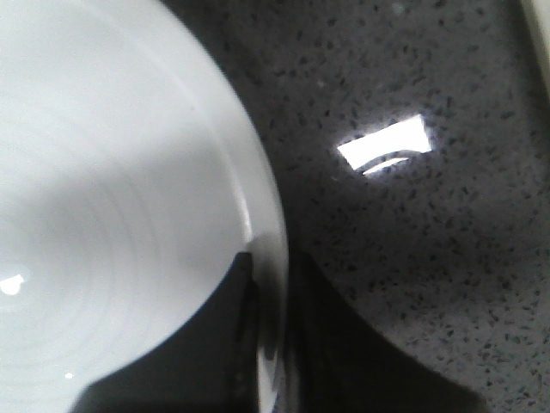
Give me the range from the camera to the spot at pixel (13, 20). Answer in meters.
~0.112 meters
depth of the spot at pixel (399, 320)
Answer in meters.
~0.125 meters
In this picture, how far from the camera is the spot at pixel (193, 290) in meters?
~0.128 meters
